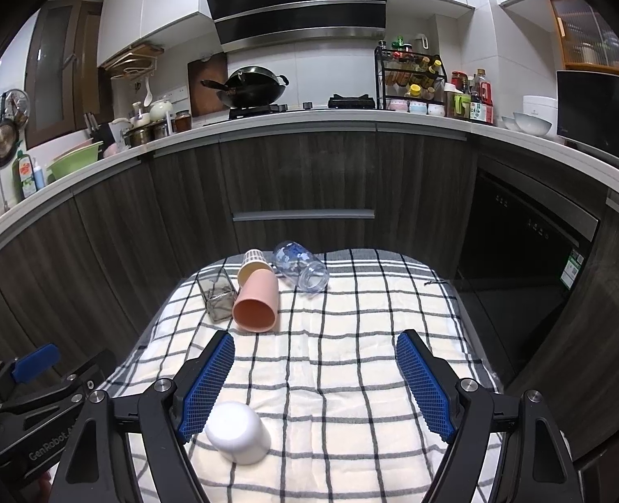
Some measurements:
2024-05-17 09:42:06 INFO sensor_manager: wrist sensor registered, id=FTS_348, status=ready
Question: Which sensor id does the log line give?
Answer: FTS_348

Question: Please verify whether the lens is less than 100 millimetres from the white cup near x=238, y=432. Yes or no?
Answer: No

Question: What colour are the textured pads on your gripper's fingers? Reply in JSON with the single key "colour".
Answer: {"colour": "blue"}

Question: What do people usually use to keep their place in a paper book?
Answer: A bookmark

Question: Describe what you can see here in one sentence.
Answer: Several cups and similar containers lie on a checked cloth in front of your gripper, with a kitchen counter, dark cabinets and a wok behind them.

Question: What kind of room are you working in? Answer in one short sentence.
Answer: I am in a kitchen.

